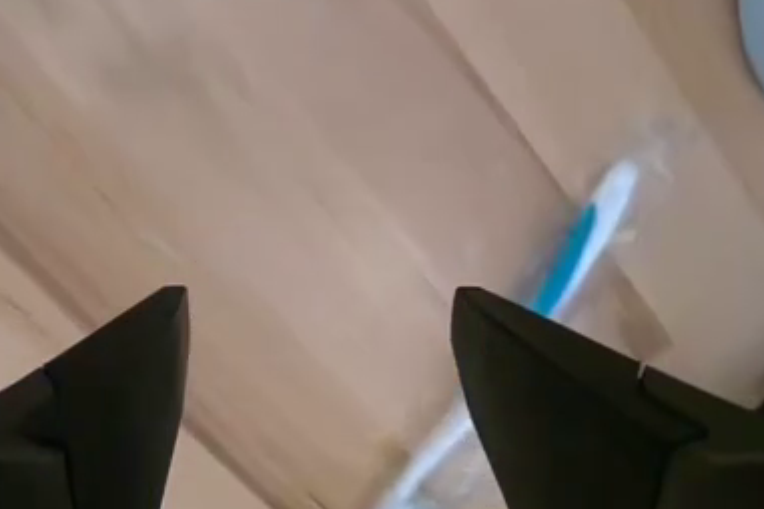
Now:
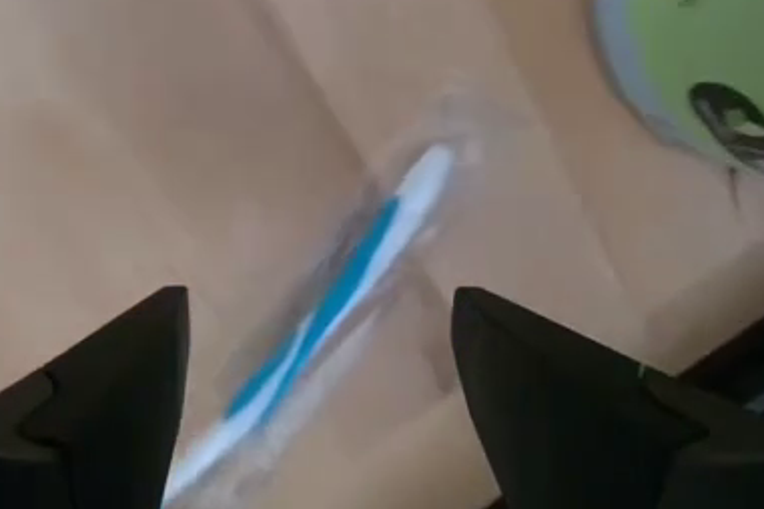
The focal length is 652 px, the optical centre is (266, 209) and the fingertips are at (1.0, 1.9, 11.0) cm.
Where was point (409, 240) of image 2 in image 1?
[606, 244]
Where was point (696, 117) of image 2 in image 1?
out of view
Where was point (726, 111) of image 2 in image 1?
out of view
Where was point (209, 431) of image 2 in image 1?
[449, 421]
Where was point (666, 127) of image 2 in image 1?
out of view
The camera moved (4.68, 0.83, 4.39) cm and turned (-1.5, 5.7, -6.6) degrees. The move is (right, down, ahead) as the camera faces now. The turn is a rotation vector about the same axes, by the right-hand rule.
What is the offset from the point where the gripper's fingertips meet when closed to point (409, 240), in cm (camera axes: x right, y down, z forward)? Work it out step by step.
Match in image 1: (606, 244)
Lens distortion: small
Without the rotation = (606, 244) rotated by (1.5, -5.7, 6.6) degrees = (522, 259)
Shift in x = 522 - 409 = 113 px
Pixels from centre = 522 - 266 = 256 px
Depth = (focal length * move right - pixels from centre * move ahead) / shift = (652 * 4.68 - 256 * 4.39) / 113 = (3051.36 - 1123.84) / 113 = 1927.52 / 113 = 17.1 cm
Right of the camera = (x - centre x) * depth / focal length = (409 - 266) * 17.1 / 652 = 3.8 cm
Down from the camera = (y - centre y) * depth / focal length = (240 - 209) * 17.1 / 652 = 0.8 cm
Offset = (right, down, depth) - fingertips = (3.8, 0.8, 17.1) - (1.0, 1.9, 11.0) = (2.8, -1.1, 6.1) cm
Would closing now pinch that exact spot? no
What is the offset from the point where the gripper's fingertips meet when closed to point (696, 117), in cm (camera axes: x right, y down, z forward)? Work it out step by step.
Match in image 1: out of view, so can't triangulate
Estimated depth: about 14.6 cm
Right of the camera: about 9.8 cm
Down from the camera: about -2.1 cm
Offset = (right, down, depth) - fingertips = (9.8, -2.1, 14.6) - (1.0, 1.9, 11.0) = (8.8, -4.0, 3.6) cm
Would closing now pinch that exact spot? no
